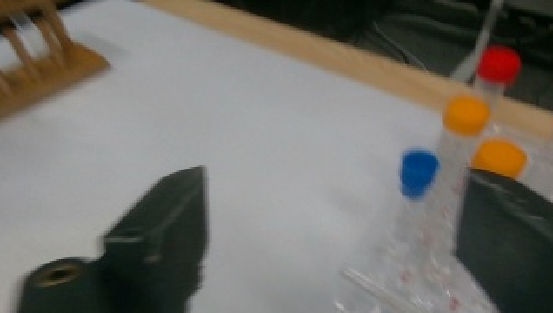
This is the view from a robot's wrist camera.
More than 1 in between the camera and the surface at (146,225)?
Answer:
Yes.
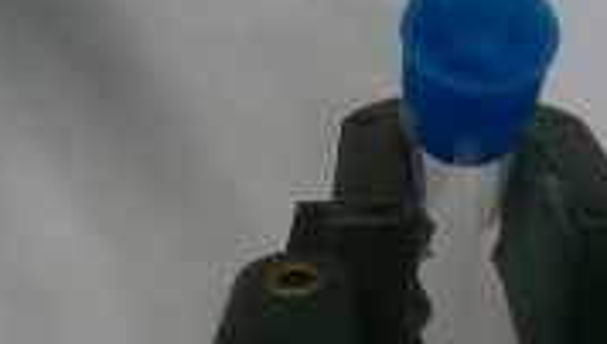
More than 4 in between the camera and the surface at (489,151)?
Answer:
No.
